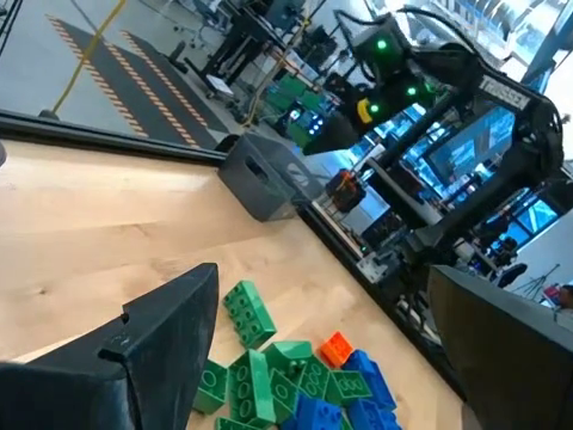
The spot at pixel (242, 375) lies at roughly 33.3 cm from the camera.
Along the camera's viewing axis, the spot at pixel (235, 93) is 476.0 cm out.
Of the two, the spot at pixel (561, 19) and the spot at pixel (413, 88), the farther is the spot at pixel (561, 19).
